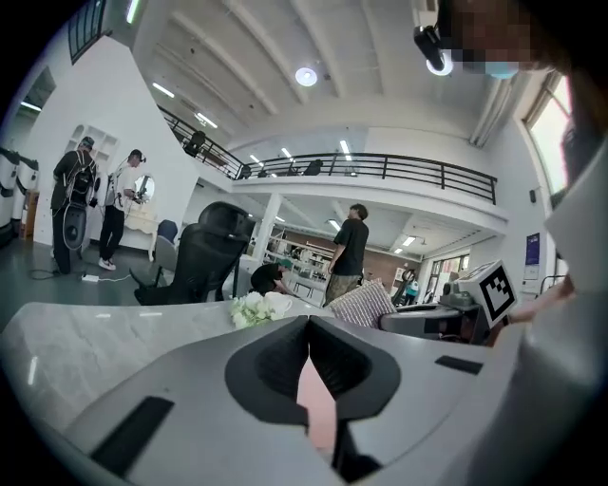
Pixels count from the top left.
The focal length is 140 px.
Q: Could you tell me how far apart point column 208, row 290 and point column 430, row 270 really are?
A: The distance is about 668.0 cm.
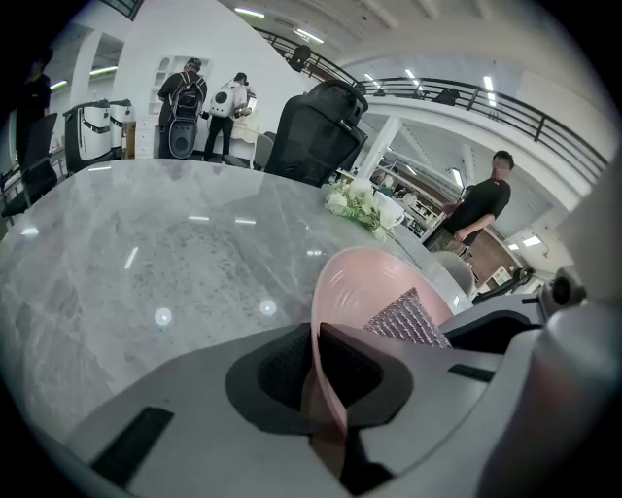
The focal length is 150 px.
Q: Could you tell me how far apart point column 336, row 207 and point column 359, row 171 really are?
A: The distance is about 332.8 cm.
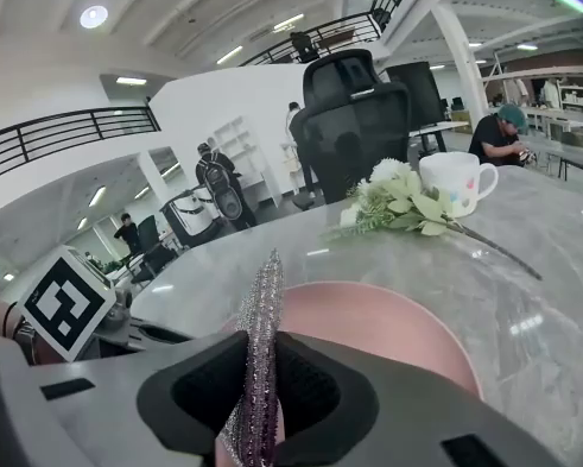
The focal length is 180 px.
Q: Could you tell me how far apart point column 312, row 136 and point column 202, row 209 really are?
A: The distance is about 318.9 cm.
